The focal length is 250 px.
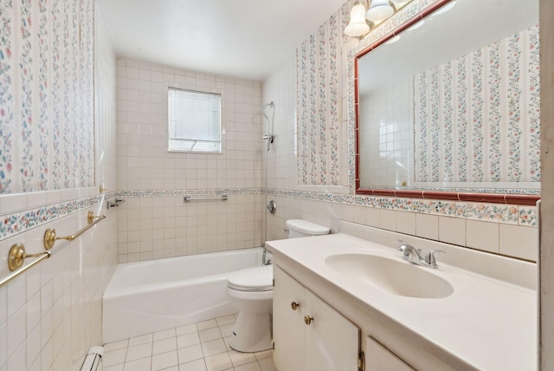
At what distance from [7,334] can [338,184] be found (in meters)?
1.62

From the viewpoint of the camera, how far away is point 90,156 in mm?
1463

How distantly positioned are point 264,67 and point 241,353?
2538 mm

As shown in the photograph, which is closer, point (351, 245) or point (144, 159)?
point (351, 245)

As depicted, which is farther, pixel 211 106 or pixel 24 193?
pixel 211 106

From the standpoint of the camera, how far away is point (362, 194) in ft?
4.90

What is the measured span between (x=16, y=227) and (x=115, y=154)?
183 centimetres

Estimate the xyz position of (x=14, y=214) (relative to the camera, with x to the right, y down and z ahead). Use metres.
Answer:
(-0.74, 0.08, 0.70)

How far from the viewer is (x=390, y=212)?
51.0 inches

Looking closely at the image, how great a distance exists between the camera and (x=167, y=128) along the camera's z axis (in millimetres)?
2600

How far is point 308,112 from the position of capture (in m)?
2.04

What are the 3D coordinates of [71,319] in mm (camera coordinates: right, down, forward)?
(-969, 630, 1161)

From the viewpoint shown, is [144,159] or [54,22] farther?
[144,159]

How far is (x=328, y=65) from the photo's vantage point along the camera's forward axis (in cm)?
179

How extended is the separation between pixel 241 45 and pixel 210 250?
210 centimetres

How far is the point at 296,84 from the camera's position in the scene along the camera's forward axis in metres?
2.21

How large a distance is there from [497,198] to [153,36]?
2486 mm

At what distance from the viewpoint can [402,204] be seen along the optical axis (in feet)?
4.05

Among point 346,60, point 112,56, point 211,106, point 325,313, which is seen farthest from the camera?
point 211,106

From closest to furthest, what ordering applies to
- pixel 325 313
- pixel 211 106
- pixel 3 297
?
pixel 3 297 → pixel 325 313 → pixel 211 106

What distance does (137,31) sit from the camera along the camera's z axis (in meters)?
1.96

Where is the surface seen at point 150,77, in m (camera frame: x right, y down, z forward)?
(-1.29, -1.10, 2.51)

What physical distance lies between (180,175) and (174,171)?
0.08 meters
